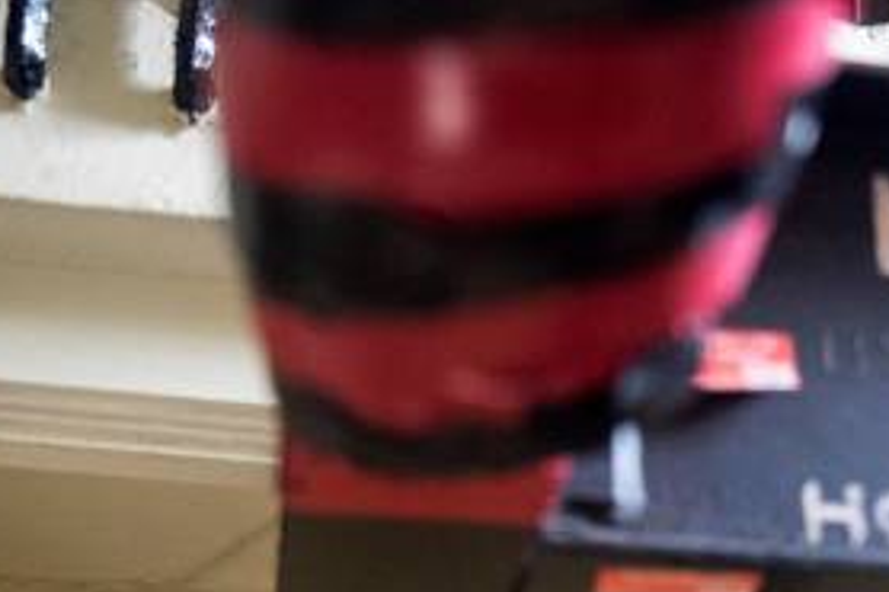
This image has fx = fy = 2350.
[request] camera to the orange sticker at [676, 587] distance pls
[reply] Maybe 139 cm.
